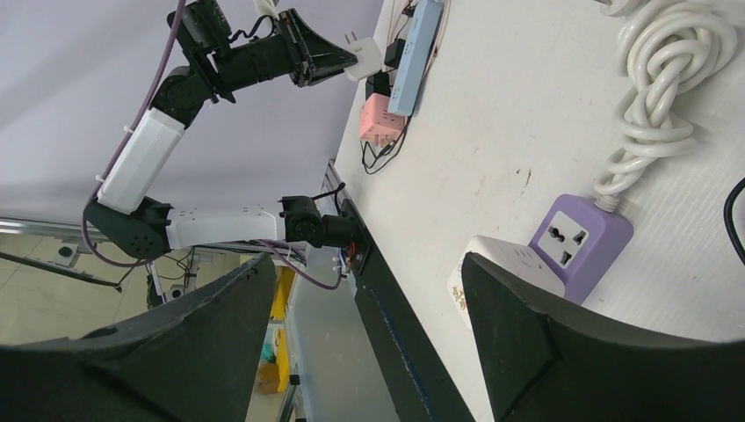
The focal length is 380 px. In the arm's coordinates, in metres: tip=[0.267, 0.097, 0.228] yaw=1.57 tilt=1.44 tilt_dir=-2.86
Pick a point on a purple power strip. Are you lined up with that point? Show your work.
Purple power strip: at (580, 242)
Spot straight below the gripper: (675, 292)
Offset right in the image ≈ -0.036 m
Offset up in the image ≈ 0.040 m
Image right, in the arm's axes = (cos(yaw), sin(yaw)) = (cos(1.57), sin(1.57)) = (0.001, 1.000)
Image up, in the arm's axes = (-sin(yaw), cos(yaw)) = (-1.000, 0.001)
Move = offset right × image right + offset up × image up = -0.036 × (0.001, 1.000) + 0.040 × (-1.000, 0.001) = (-0.040, -0.036) m
Target = tip + move = (0.267, 0.097) + (-0.040, -0.036) = (0.227, 0.061) m
Length of the move = √((-0.040)² + (-0.036)²) = 0.054 m
Lined up (within 0.02 m)? 0.054 ≥ 0.02, so no
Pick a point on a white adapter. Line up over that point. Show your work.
White adapter: at (511, 254)
Spot straight below the gripper: (675, 292)
Offset right in the image ≈ -0.064 m
Offset up in the image ≈ 0.033 m
Image right, in the arm's axes = (cos(yaw), sin(yaw)) = (cos(1.57), sin(1.57)) = (0.001, 1.000)
Image up, in the arm's axes = (-sin(yaw), cos(yaw)) = (-1.000, 0.001)
Move = offset right × image right + offset up × image up = -0.064 × (0.001, 1.000) + 0.033 × (-1.000, 0.001) = (-0.033, -0.064) m
Target = tip + move = (0.267, 0.097) + (-0.033, -0.064) = (0.234, 0.033) m
Length of the move = √((-0.033)² + (-0.064)²) = 0.072 m
Lined up before moving (within 0.02 m)? 0.072 ≥ 0.02, so no
